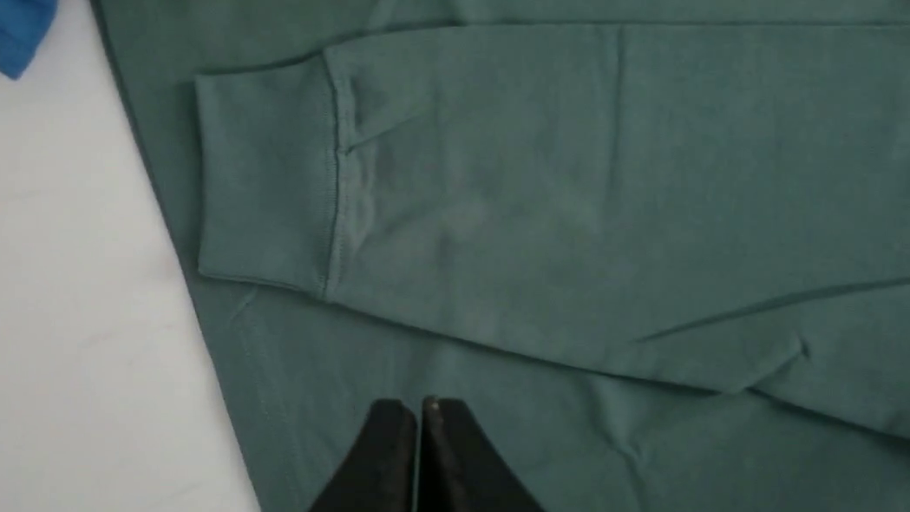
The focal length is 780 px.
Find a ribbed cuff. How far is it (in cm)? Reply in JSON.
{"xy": [267, 109], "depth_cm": 31.7}
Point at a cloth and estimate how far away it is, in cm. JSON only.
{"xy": [602, 144], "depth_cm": 31.0}
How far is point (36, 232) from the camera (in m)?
0.325
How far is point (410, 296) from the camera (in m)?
0.317
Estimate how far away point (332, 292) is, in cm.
31.8
